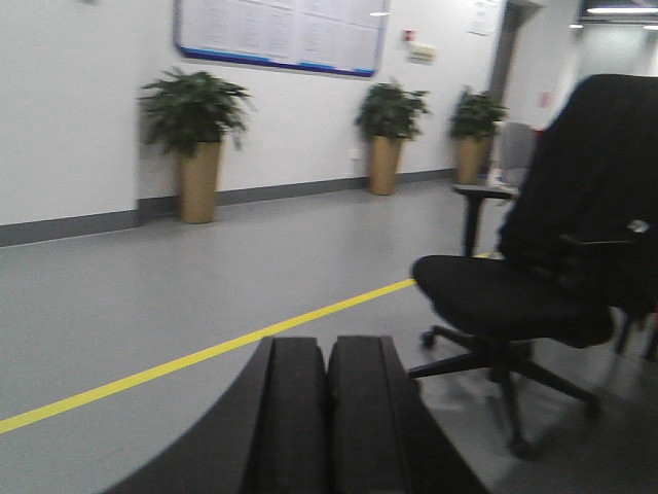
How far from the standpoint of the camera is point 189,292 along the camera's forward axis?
233.3 centimetres

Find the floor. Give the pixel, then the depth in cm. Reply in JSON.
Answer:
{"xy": [206, 297], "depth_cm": 229.3}

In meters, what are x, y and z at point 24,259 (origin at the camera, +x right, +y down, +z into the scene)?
(-1.428, 0.176, 2.477)

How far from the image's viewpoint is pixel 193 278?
2479mm

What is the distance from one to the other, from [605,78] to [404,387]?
1637 mm

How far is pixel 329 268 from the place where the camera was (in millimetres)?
2781

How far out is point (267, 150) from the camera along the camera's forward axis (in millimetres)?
3764

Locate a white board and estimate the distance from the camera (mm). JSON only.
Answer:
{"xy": [279, 36], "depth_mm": 3544}

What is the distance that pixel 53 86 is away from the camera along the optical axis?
8.131 feet

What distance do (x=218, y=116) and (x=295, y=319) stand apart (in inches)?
57.68

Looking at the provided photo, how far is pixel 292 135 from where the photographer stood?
3877 millimetres

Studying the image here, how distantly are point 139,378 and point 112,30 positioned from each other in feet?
5.990

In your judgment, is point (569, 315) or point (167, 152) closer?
point (569, 315)

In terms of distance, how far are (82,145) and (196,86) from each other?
0.707 meters

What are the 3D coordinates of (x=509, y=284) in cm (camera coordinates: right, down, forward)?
(56.0, 17.8, 148.8)

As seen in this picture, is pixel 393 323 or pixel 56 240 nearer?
pixel 393 323

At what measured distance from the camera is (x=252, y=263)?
271.3cm

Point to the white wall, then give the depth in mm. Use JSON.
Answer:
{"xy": [82, 125], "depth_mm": 2647}

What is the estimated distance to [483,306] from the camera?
4.432 feet

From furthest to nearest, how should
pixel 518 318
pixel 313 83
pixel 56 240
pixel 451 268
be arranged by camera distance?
1. pixel 313 83
2. pixel 56 240
3. pixel 451 268
4. pixel 518 318
